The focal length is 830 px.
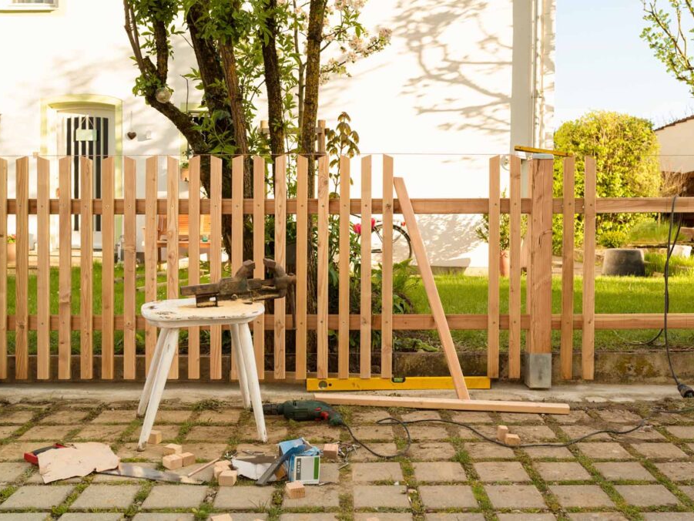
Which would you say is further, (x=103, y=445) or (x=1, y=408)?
(x=1, y=408)

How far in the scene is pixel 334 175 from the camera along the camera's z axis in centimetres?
620

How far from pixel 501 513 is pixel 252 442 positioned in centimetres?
141

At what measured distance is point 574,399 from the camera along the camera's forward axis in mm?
4990

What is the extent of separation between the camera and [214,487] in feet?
11.5

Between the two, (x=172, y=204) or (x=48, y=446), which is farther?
(x=172, y=204)

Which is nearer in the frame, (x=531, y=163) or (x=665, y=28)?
(x=531, y=163)

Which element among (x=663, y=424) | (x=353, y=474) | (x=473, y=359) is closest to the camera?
(x=353, y=474)

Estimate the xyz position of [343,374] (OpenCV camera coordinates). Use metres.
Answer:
(-0.02, 0.70, 5.11)

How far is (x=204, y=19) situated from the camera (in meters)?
5.25

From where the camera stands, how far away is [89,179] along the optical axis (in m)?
5.12

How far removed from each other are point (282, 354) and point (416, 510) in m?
2.03

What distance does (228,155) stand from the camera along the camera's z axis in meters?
5.60

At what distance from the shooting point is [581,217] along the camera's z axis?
1339 centimetres

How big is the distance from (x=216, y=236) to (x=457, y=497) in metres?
2.33

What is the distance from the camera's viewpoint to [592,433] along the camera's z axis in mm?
4234

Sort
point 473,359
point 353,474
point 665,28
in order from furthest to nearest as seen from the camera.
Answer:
point 665,28, point 473,359, point 353,474

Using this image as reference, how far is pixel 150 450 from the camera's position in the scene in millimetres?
3990

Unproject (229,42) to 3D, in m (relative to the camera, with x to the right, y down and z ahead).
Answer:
(-0.75, -1.38, 5.29)

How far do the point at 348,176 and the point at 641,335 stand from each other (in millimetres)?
2603

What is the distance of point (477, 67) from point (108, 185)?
25.5ft

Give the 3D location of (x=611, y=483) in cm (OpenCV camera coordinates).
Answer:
(113, 95, 353)

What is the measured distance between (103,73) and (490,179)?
8.69 metres
